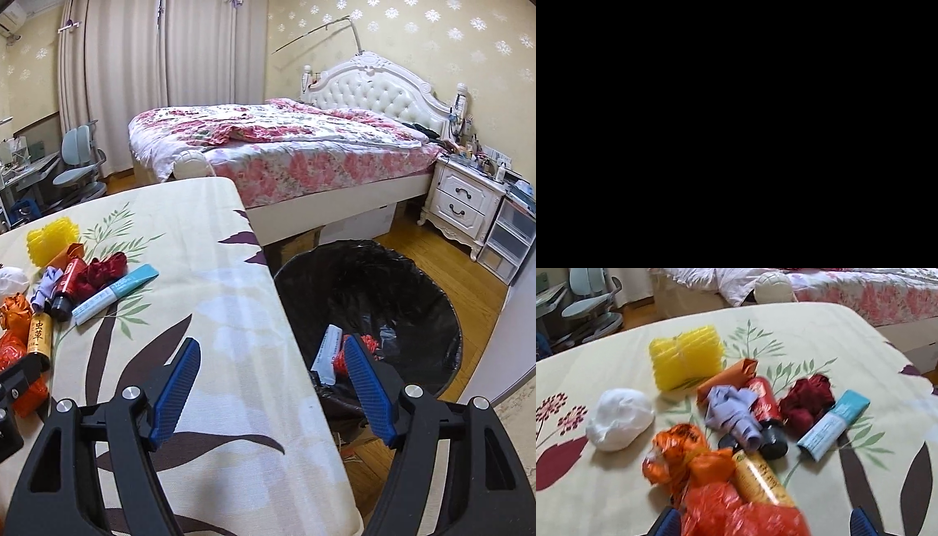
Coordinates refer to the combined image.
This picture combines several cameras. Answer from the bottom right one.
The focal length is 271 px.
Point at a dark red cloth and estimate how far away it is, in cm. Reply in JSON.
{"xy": [808, 399], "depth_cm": 20.0}
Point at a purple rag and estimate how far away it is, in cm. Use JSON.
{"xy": [734, 415], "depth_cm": 17.3}
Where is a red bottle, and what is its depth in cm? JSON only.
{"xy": [767, 415], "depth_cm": 18.6}
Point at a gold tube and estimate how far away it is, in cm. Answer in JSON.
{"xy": [762, 485], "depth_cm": 14.8}
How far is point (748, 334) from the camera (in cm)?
32.1
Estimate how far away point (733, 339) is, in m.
0.31
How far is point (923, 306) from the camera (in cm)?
90.8
